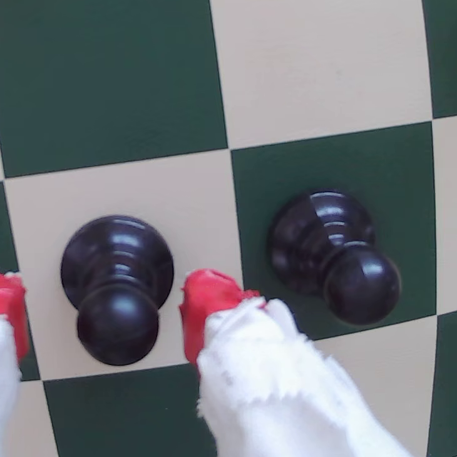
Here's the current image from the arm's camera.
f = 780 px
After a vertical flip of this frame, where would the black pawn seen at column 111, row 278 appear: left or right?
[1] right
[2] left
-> 2
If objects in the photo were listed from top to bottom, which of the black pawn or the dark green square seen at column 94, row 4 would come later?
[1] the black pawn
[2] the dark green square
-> 1
